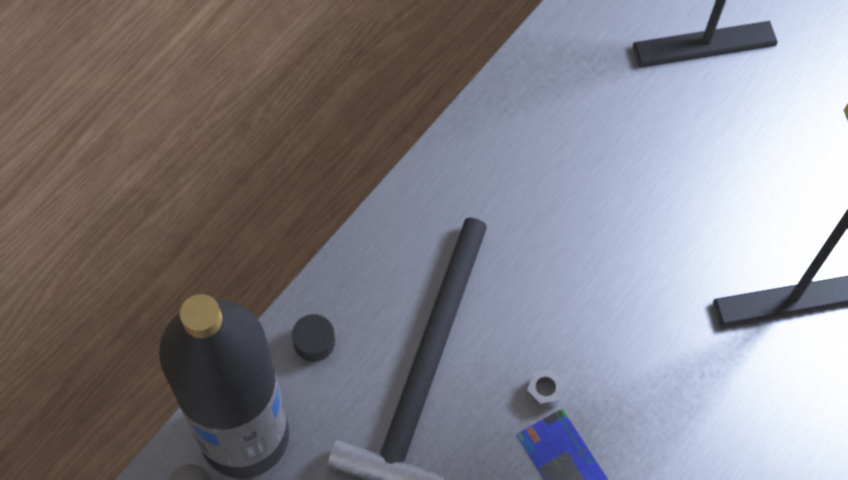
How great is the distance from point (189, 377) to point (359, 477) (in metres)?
0.28

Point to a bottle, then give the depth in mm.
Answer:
[226,385], 1055 mm

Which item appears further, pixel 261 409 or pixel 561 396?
pixel 561 396

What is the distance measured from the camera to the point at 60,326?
2.12 metres

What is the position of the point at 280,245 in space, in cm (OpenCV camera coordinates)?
(-23.7, 0.9, 218.3)

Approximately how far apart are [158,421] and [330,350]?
2.675 feet

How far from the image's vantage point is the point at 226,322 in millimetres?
1036

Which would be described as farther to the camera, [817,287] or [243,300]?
[243,300]

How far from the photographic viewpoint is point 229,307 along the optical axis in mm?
1067

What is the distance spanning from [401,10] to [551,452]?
1.28m

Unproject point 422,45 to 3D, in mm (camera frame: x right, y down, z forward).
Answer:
(-3, -347, 2357)

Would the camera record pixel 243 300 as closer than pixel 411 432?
No

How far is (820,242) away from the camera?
54.66 inches

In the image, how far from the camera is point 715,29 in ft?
4.78

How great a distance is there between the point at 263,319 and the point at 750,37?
0.63 m

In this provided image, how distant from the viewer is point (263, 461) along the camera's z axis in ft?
4.08

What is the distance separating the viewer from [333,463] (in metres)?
1.26

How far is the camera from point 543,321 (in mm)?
1346
